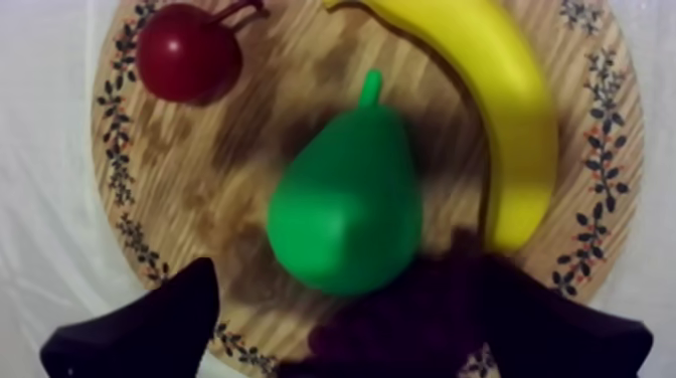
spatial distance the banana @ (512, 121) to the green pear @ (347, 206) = 7.6 cm
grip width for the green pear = 7.7 cm
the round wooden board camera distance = 22.6 cm
